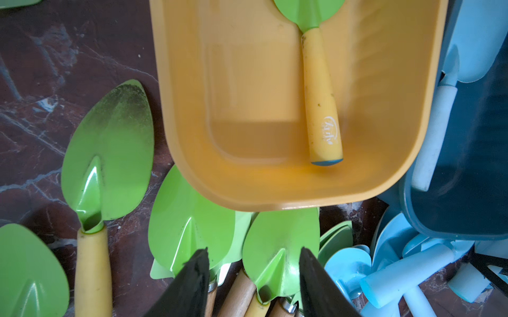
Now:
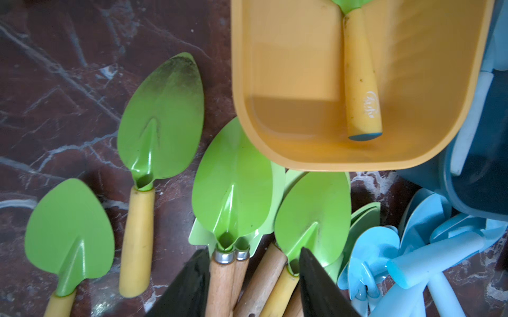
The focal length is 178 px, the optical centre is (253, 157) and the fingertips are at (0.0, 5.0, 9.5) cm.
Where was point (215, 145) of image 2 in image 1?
[171, 176]
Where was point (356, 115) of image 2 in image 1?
[316, 141]
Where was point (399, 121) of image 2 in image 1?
[362, 143]
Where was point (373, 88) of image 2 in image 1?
[332, 113]
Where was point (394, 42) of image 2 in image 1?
[356, 60]
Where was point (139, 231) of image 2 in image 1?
[90, 275]
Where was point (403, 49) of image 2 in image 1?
[365, 67]
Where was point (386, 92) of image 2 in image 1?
[350, 111]
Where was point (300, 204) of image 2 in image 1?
[266, 231]
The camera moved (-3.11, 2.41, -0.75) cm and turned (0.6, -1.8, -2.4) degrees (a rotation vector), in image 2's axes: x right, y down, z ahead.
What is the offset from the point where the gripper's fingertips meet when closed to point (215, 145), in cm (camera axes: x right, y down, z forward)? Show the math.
Match in image 1: (171, 176)
Lens distortion: small
Without the rotation = (171, 176) rotated by (-0.6, 1.8, 2.4) degrees = (177, 174)
Shift in x = 177 - 215 = -38 px
Pixels from centre = 177 - 253 = -76 px
Depth = (focal length * move right - pixels from centre * move ahead) / shift = (178 * (-3.11) - (-76) * (-0.75)) / (-38) = (-553.58 - 57) / (-38) = -610.58 / (-38) = 16.1 cm
Right of the camera = (x - centre x) * depth / focal length = (215 - 253) * 16.1 / 178 = -3.4 cm
Down from the camera = (y - centre y) * depth / focal length = (145 - 157) * 16.1 / 178 = -1.1 cm
Offset = (right, down, depth) - fingertips = (-3.4, -1.1, 16.1) - (0.0, 5.0, 9.5) = (-3.4, -6.1, 6.6) cm
Between the fingers? no
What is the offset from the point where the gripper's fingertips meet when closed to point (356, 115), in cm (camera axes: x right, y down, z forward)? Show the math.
Match in image 1: (316, 141)
Lens distortion: small
Without the rotation = (316, 141) rotated by (-0.6, 1.8, 2.4) degrees = (323, 145)
Shift in x = 323 - 356 = -33 px
Pixels from centre = 323 - 253 = 70 px
Depth = (focal length * move right - pixels from centre * move ahead) / shift = (178 * (-3.11) - 70 * (-0.75)) / (-33) = (-553.58 - (-52.5)) / (-33) = -501.08 / (-33) = 15.2 cm
Right of the camera: about 8.9 cm
Down from the camera: about -3.4 cm
Offset = (right, down, depth) - fingertips = (8.9, -3.4, 15.2) - (0.0, 5.0, 9.5) = (8.9, -8.4, 5.7) cm
Between the fingers? no
